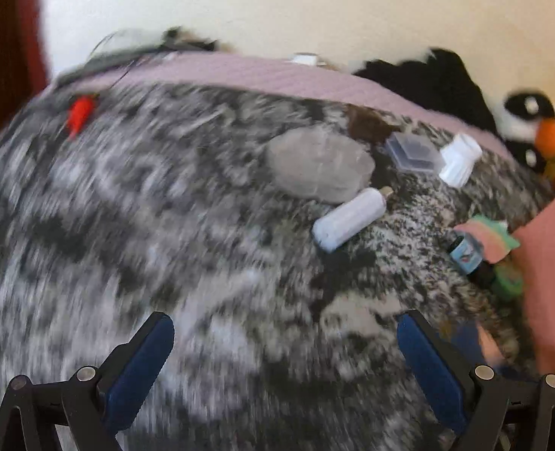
which is nearer, the point at (150, 399) or the point at (242, 214)

The point at (150, 399).

which is nearer, the point at (378, 369) or the point at (500, 196)

The point at (378, 369).

which is nearer, the point at (407, 149) or the point at (210, 361)

The point at (210, 361).

